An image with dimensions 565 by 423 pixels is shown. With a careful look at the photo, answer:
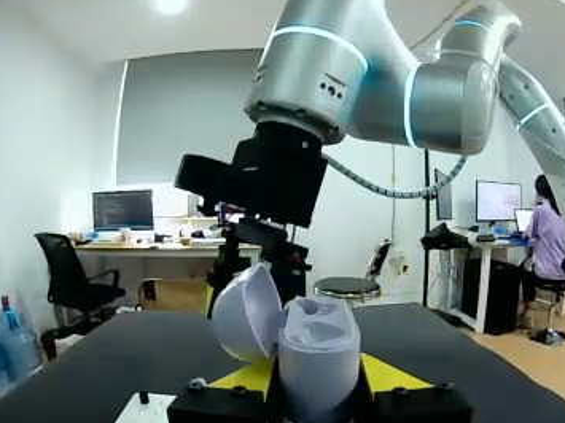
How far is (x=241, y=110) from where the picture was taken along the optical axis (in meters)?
2.883

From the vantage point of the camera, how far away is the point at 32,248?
1.977 m

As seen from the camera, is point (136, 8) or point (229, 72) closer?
point (136, 8)

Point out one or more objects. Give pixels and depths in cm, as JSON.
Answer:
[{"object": "earbud case", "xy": [319, 353], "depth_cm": 9.1}]

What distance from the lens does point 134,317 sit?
64.6cm

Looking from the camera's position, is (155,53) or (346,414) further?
(155,53)

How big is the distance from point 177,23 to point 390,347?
8.891 ft

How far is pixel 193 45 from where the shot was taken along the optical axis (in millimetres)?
2720

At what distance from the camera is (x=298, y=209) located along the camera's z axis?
278 mm

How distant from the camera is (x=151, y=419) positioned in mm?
281

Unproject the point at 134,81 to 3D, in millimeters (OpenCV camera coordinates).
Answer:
(-1465, -1268, 2885)

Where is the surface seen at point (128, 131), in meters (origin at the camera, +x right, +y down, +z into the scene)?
(-1.468, -0.765, 2.878)

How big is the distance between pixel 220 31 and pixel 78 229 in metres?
2.100

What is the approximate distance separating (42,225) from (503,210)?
3.737 m

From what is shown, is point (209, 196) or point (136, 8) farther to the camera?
point (136, 8)

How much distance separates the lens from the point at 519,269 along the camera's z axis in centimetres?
194.0

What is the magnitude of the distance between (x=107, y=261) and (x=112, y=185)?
2.311 ft

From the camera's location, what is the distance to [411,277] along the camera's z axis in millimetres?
2869
